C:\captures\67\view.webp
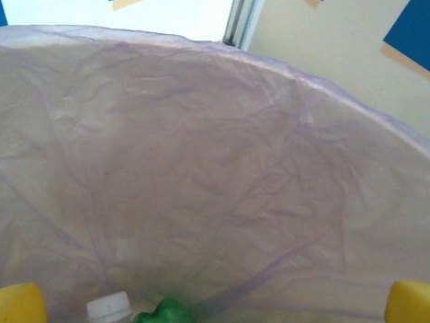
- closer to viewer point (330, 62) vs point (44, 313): point (44, 313)
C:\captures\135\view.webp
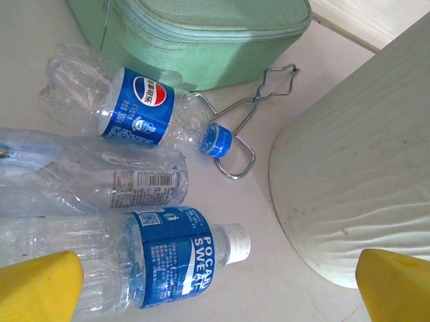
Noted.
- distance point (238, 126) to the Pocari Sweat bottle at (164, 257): 19 cm
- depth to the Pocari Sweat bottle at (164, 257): 16 cm
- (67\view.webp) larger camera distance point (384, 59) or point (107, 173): point (384, 59)
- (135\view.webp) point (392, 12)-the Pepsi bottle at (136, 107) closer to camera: the Pepsi bottle at (136, 107)
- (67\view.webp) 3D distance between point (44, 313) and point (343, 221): 15 cm
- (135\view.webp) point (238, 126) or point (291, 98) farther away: point (291, 98)
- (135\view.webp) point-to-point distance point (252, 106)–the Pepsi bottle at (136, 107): 17 cm
